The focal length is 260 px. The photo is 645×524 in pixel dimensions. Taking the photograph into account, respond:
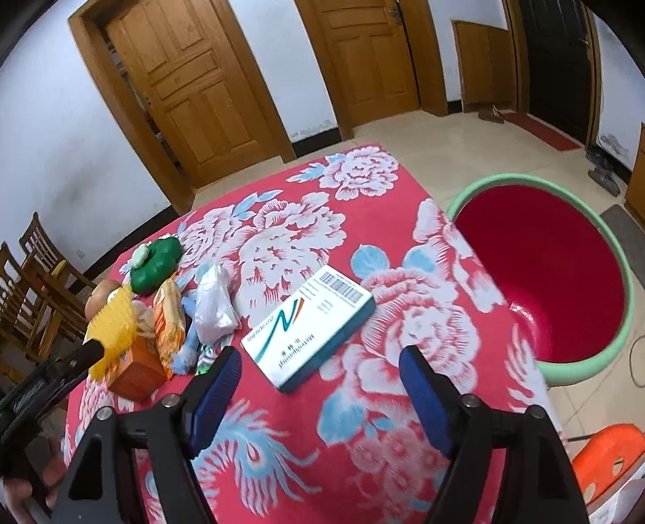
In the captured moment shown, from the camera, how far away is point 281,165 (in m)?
1.732

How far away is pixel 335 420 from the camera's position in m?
0.137

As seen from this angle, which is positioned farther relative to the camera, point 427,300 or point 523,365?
point 427,300

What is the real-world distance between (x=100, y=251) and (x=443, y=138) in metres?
2.872

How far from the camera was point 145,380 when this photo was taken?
0.172 meters

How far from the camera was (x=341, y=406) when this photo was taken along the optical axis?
0.142 meters

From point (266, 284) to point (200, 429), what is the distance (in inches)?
6.80

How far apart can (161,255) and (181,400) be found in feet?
0.927

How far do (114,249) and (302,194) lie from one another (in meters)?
2.241

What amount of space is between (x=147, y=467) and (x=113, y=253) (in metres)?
2.328

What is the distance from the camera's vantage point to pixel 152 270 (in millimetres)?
278

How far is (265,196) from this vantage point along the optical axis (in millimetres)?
347

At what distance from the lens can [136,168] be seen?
4.523 feet

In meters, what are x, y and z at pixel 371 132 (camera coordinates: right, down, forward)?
(0.371, -0.986, 1.752)

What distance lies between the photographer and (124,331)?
6.54 inches

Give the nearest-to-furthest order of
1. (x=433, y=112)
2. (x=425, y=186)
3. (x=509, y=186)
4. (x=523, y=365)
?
(x=523, y=365), (x=509, y=186), (x=425, y=186), (x=433, y=112)

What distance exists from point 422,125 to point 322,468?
2.113 meters

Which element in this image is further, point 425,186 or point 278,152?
point 278,152

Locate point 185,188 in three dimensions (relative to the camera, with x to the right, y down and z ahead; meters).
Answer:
(-1.088, -0.604, 1.785)

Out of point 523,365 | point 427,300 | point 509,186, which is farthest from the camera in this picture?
point 509,186

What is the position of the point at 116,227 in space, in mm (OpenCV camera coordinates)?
(-1680, -325, 1588)

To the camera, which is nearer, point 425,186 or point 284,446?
point 284,446

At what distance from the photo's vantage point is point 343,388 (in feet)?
0.493
